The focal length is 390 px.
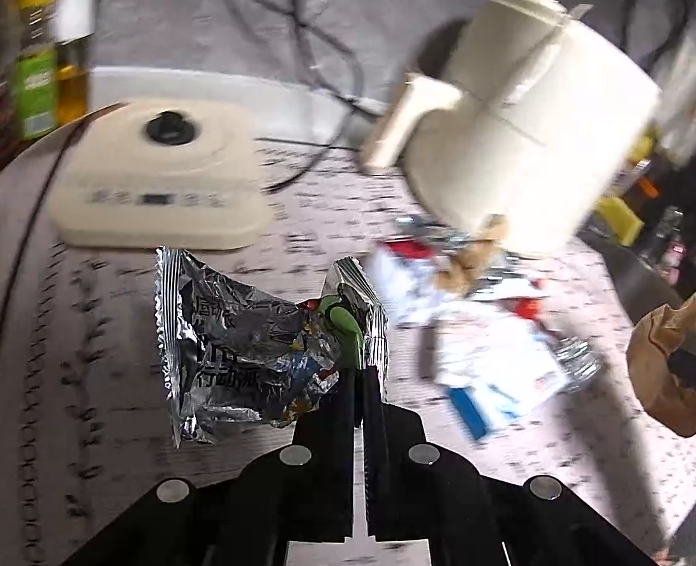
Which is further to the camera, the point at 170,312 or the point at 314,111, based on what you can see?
the point at 314,111

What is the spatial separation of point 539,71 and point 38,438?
42.2cm

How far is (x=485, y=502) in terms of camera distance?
0.062 meters

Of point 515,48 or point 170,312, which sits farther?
point 515,48

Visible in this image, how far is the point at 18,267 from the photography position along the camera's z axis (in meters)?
0.206

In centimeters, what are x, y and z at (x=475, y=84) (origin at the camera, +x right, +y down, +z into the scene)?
(12.3, -19.2, 33.1)

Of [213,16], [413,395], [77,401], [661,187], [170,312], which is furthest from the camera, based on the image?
[661,187]

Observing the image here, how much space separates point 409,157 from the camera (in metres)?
0.450

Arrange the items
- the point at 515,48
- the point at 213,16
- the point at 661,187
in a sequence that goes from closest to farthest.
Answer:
the point at 515,48 → the point at 213,16 → the point at 661,187

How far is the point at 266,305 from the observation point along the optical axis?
0.481 ft

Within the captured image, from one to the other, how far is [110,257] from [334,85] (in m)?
0.348

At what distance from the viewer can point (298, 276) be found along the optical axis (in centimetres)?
29.4

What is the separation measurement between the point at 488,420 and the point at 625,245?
0.622 metres

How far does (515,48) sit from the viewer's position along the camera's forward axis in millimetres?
281

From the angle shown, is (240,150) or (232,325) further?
(240,150)

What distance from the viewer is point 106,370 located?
0.628ft

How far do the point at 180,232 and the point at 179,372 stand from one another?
144 mm

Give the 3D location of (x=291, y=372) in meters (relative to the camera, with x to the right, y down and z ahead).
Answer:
(-0.021, 0.032, 0.139)

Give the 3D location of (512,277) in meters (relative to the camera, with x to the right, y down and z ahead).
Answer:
(0.142, -0.004, 0.319)

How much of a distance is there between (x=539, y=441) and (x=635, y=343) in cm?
11.8

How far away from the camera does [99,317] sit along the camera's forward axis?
0.211 m

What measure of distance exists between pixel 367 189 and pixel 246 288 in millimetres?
291

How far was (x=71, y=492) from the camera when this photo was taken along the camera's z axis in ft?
0.452
